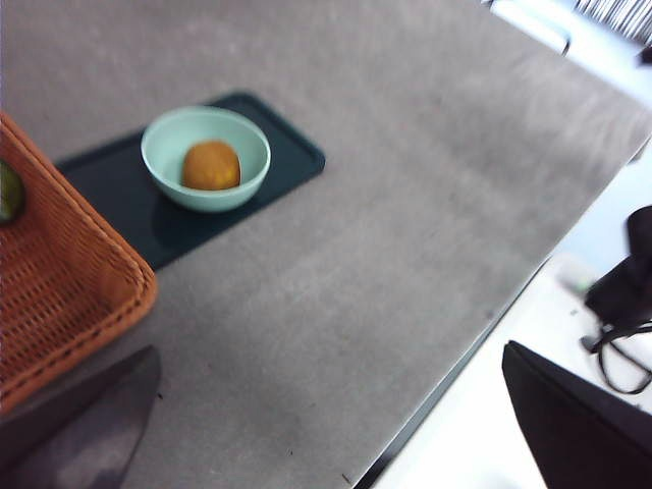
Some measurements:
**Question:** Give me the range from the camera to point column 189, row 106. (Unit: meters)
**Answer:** 0.566 meters

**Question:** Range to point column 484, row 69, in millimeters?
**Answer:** 763 millimeters

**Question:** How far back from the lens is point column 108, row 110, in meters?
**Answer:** 0.532 meters

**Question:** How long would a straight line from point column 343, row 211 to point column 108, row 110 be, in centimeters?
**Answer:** 29.4 centimeters

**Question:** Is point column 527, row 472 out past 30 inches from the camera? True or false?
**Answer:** False

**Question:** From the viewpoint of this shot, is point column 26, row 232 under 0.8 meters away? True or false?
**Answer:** True

